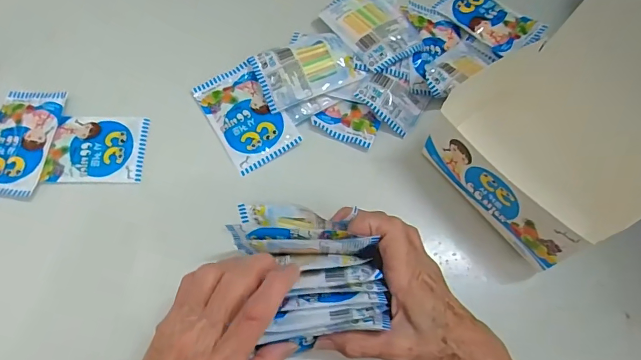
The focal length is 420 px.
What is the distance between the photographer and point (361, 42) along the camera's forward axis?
1.342 ft

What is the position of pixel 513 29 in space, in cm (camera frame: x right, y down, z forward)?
(19.6, -15.3, 43.1)

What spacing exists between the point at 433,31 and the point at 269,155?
21.0 cm

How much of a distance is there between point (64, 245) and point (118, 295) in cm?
6.5

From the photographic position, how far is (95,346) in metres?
0.375

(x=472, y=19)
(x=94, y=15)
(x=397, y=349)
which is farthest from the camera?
(x=94, y=15)

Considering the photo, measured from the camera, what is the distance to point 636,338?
0.344 meters

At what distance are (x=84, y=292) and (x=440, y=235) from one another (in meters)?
0.329

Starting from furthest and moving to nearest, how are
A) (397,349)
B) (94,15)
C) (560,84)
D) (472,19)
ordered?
1. (94,15)
2. (472,19)
3. (560,84)
4. (397,349)

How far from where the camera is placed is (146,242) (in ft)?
1.367

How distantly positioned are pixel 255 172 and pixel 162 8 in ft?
0.847

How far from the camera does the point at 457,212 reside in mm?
383

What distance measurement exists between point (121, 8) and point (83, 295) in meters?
0.324

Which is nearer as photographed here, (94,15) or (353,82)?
(353,82)

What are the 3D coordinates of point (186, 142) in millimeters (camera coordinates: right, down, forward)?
(-147, -41, 463)

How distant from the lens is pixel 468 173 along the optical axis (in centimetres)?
34.4

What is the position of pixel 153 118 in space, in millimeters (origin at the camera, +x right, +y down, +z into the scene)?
(-180, -66, 456)

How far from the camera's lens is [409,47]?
16.17 inches

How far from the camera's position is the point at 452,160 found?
0.353m

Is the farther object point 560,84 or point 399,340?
point 560,84

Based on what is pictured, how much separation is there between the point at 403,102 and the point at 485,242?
0.148 metres

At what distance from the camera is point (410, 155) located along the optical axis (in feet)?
1.281

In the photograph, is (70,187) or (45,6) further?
(45,6)
